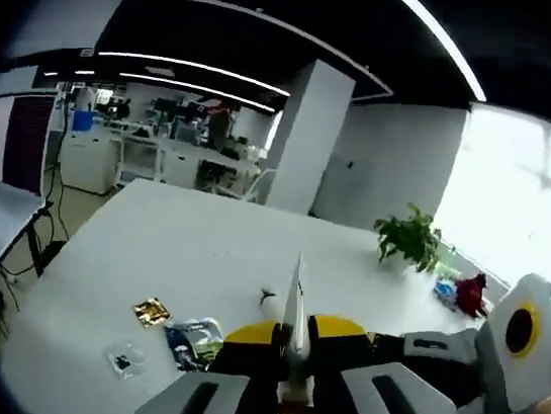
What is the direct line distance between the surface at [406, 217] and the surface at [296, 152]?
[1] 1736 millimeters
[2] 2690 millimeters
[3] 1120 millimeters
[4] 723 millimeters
[1]
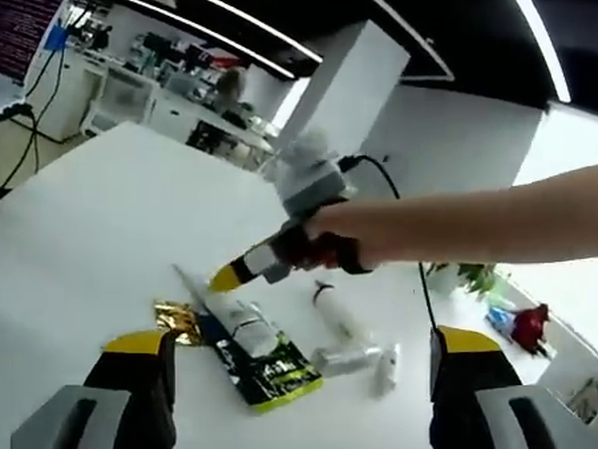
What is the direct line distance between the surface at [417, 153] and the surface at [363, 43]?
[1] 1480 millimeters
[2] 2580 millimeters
[1]
